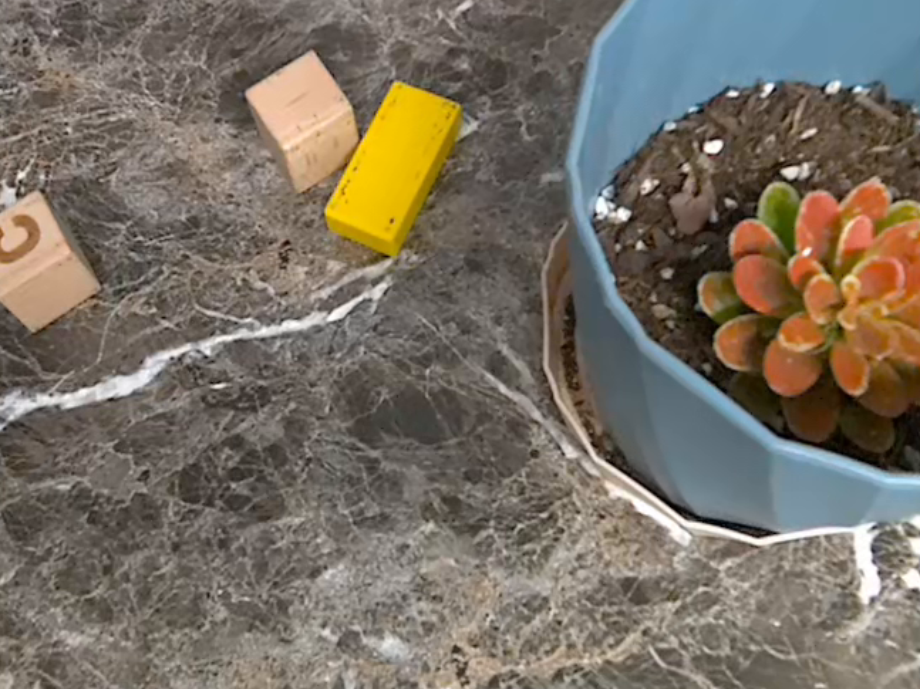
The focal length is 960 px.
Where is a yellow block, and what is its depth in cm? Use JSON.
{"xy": [393, 168], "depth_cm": 34.8}
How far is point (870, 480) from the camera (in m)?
0.185
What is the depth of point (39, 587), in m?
0.322
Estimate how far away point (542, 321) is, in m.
0.336
